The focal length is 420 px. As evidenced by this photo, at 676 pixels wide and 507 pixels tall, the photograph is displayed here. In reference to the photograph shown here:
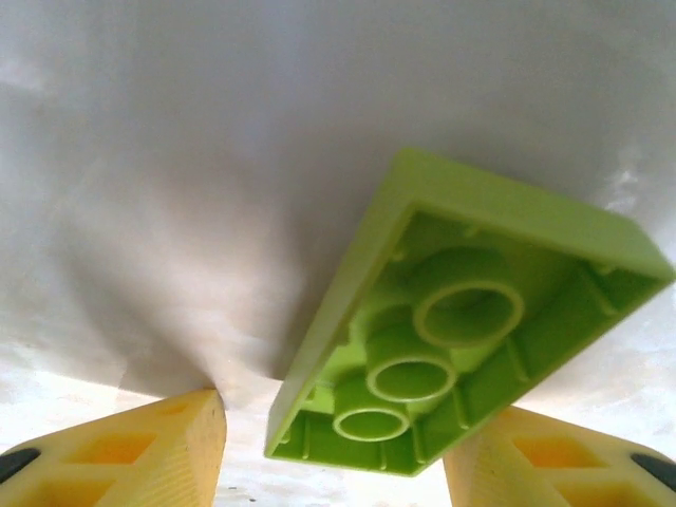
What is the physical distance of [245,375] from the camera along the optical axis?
8.6 centimetres

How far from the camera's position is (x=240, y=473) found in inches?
4.97

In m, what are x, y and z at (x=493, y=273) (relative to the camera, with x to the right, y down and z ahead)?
(0.019, 0.002, 0.049)

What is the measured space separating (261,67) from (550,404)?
3.61 inches

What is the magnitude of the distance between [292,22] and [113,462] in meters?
0.075

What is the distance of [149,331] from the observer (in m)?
0.076

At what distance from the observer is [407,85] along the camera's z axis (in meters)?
0.044

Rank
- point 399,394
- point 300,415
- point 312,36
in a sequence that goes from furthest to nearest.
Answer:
point 300,415
point 399,394
point 312,36

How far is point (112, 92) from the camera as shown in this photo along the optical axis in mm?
45

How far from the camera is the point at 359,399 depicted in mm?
73

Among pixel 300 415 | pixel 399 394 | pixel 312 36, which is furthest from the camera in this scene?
pixel 300 415

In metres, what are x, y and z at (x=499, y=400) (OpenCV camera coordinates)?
(0.026, 0.022, 0.063)

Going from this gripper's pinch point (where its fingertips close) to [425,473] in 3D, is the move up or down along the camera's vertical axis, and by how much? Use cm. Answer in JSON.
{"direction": "down", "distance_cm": 3.1}

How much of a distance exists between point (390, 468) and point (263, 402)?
0.101 ft

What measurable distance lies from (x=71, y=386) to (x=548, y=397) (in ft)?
0.344

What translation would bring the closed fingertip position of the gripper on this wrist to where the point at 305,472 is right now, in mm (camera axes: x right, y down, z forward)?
(-8, 31, 31)

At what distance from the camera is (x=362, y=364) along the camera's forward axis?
2.85 inches

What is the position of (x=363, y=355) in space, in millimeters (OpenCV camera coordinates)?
(6, 17, 70)

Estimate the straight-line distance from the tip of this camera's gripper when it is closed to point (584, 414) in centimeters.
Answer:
5.8

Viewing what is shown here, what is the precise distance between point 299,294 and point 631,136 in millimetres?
49

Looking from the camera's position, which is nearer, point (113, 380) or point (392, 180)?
point (392, 180)

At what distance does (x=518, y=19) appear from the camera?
4.0 centimetres

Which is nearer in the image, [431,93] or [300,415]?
[431,93]

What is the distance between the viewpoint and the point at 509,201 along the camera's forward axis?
4.5 centimetres

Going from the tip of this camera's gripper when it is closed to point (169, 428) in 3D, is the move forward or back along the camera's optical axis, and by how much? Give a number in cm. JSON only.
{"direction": "back", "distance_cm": 2.3}
